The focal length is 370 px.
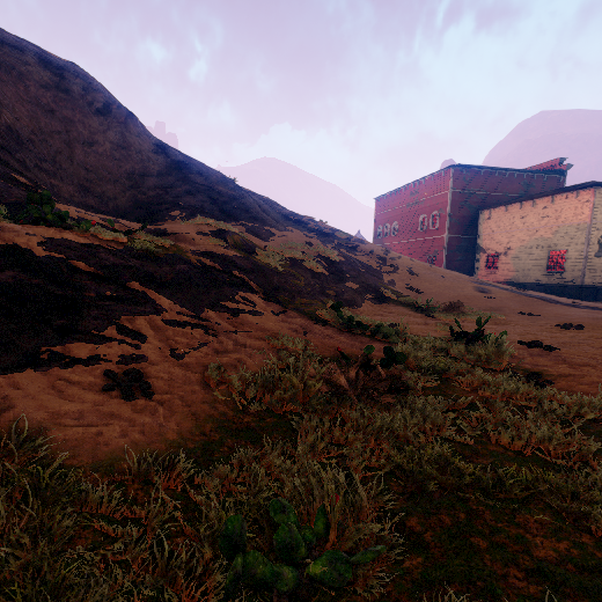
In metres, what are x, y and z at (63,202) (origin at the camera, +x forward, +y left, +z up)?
(9.23, 6.11, 2.52)

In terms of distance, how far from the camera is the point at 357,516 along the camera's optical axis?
1855 millimetres

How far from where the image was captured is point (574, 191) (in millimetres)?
25417

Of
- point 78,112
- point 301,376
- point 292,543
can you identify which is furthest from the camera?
point 78,112

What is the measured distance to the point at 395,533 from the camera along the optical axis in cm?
180

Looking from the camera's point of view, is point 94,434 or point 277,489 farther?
point 94,434

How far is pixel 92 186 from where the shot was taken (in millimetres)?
12905

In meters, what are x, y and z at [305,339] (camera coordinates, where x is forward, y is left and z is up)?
(5.65, -0.04, -0.60)

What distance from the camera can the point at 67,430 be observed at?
7.45 ft

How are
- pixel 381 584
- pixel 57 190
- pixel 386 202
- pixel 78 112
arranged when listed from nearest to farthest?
pixel 381 584
pixel 57 190
pixel 78 112
pixel 386 202

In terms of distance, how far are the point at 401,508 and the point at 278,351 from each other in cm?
295

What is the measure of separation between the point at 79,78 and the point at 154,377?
17.4 meters

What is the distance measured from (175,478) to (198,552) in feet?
1.97

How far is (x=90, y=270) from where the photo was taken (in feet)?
14.5

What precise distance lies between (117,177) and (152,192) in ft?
4.44

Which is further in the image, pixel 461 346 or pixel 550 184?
pixel 550 184

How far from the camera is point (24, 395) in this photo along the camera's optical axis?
2.51m

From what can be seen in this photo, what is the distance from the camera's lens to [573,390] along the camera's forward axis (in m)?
4.70

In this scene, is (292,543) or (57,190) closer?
(292,543)

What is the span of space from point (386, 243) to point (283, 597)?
4733 cm

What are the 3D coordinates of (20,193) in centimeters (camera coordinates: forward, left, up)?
(709, 557, 211)

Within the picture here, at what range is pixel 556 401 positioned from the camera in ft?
13.7

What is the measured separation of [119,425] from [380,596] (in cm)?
190
